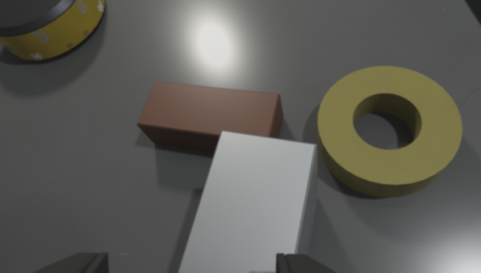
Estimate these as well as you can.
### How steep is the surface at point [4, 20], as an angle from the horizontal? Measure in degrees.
0

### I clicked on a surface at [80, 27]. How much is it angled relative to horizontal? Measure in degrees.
90

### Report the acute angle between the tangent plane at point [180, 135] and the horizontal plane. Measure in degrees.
90

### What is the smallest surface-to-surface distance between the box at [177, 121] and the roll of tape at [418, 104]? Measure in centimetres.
2

